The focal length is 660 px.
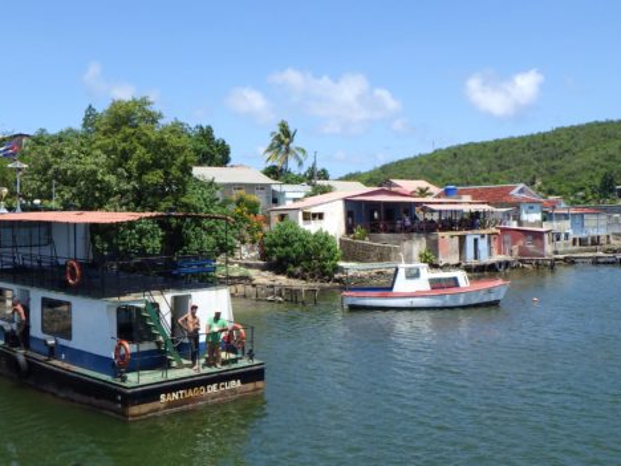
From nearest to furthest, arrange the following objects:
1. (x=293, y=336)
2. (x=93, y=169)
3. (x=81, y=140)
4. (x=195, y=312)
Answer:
(x=195, y=312) → (x=293, y=336) → (x=93, y=169) → (x=81, y=140)

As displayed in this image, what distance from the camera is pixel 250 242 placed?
56503 mm

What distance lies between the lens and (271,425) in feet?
64.0

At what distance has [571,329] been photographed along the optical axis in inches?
1303

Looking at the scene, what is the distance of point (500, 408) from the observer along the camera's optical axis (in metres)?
20.9

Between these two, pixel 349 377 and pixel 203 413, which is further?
pixel 349 377

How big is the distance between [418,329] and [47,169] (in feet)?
83.2

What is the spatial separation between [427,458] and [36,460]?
10.2m

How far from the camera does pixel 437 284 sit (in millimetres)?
39840

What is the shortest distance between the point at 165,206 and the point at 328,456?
2620 cm

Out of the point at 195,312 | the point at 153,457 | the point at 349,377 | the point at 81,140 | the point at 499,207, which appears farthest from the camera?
the point at 499,207

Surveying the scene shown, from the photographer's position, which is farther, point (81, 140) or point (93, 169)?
point (81, 140)

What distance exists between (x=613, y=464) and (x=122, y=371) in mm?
13455

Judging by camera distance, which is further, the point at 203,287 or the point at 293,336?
the point at 293,336

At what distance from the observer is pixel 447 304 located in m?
39.3

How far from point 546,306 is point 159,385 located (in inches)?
1122

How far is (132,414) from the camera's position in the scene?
61.8 ft

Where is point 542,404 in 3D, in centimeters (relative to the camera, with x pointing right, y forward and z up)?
(749, 2123, -554)

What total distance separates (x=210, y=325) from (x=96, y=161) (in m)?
21.5

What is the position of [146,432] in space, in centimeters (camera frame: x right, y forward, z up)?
(-459, 1864, -558)

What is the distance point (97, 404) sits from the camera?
64.9 feet

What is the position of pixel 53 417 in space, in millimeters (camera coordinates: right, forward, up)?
(-7740, 20129, -5563)

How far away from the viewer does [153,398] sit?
751 inches
